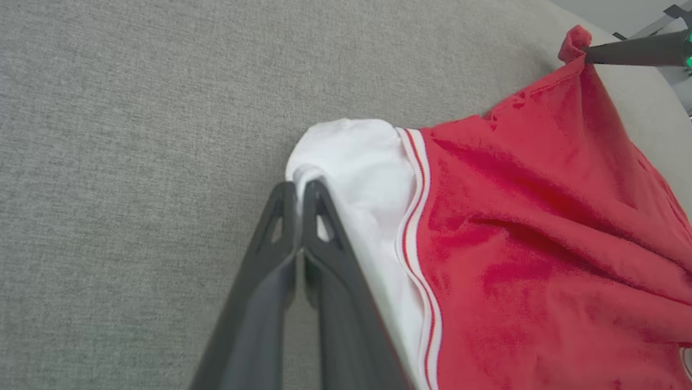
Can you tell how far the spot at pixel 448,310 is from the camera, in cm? approx. 21.6 cm
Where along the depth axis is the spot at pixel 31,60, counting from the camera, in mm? approx. 141 mm
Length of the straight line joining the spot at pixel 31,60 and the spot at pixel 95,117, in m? approx. 0.037 m
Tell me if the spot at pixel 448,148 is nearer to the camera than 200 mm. no
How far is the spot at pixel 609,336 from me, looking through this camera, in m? approx. 0.280 m
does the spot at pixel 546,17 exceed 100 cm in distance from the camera no
